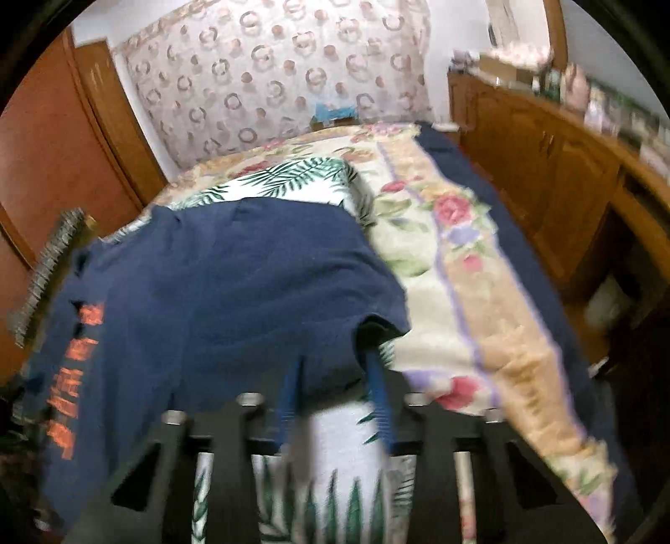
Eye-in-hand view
Q1. hey which is further back, the surface at <317, 298> or the surface at <193, 147>
A1. The surface at <193, 147> is deeper.

Q2. Checking: how far is the surface at <291, 308> from my camera right now?
A2. Roughly 16.4 centimetres.

Q3. What distance separates the surface at <275, 443> from the camera?
A3. That's 6.5 centimetres.

Q4. What's the camera depth reading for the surface at <343, 181>?
A4. I'd say 26.9 centimetres.

Q5. How far away does the surface at <490, 281> sit from the point where this was shot?
A5. Estimated at 44.8 centimetres.

